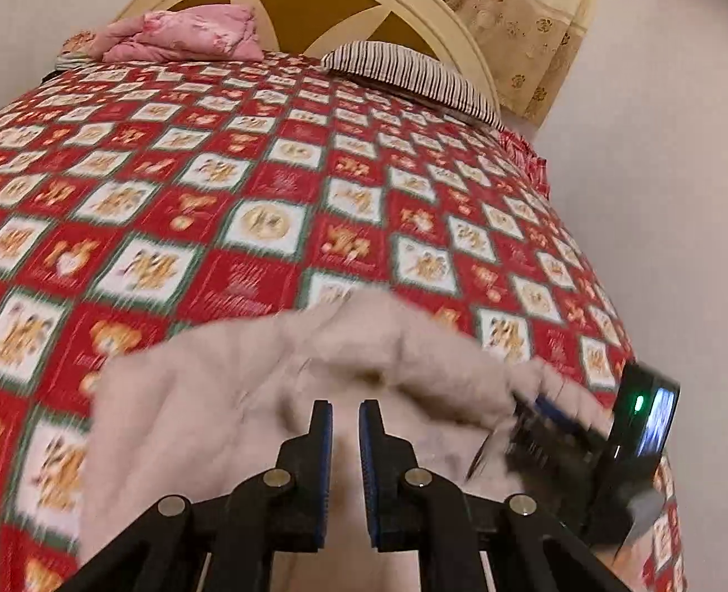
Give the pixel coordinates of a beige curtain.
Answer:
[532, 9]

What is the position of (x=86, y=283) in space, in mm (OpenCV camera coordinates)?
(-240, -15, 225)

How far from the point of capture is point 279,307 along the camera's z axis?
0.922 ft

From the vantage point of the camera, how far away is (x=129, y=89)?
0.519m

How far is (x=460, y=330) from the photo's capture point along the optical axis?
0.347 metres

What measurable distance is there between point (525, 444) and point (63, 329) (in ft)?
1.203

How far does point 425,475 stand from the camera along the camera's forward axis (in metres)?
0.074

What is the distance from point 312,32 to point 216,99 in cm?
82.2

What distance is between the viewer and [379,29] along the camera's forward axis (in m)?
1.057

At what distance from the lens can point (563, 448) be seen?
0.194 m

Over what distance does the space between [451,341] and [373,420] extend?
157 millimetres

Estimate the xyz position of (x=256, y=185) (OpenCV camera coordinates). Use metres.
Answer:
(-0.132, -0.139, 0.396)

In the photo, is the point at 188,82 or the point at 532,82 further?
the point at 532,82

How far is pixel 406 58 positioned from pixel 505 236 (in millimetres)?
787

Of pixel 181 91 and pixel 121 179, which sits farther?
pixel 181 91

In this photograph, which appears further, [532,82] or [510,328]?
[532,82]

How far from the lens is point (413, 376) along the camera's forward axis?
0.206 metres

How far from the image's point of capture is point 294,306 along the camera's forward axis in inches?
11.24
